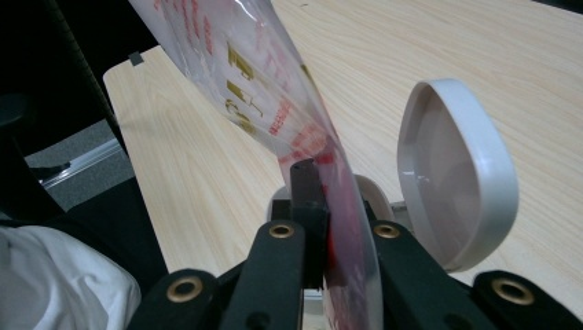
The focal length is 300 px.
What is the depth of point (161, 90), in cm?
46.8
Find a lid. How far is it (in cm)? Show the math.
Location: (458, 180)
Edge pixels: (429, 81), (481, 261)
Span in pixels = sqrt((481 - 429)^2 + (261 - 81)^2) = 187 px
True span ≈ 7.1 cm
Depth = focal length * true span / span in pixels = 300 * 7.1 / 187 = 11.4 cm
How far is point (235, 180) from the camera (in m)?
0.336
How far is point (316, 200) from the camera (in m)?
0.086
